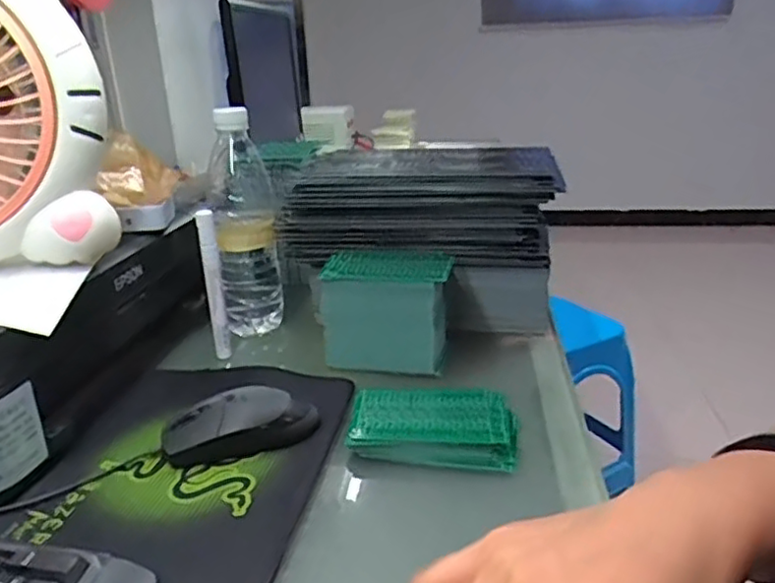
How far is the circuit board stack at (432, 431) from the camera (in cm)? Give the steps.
Edge pixels: (350, 421), (518, 433)
True size ≈ 12.7 cm
Size in the image = sqrt((518 - 350)^2 + (433 - 421)^2) = 168 px
Focal length ≈ 650 px
Distance from the camera = focal length * true size / size in the image = 650 * 12.7 / 168 = 49.1 cm
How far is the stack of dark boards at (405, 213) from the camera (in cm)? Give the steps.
Edge pixels: (286, 191), (563, 191)
True size ≈ 28.6 cm
Size in the image = 563 - 286 = 277 px
Distance from the camera = focal length * true size / size in the image = 650 * 28.6 / 277 = 67.1 cm
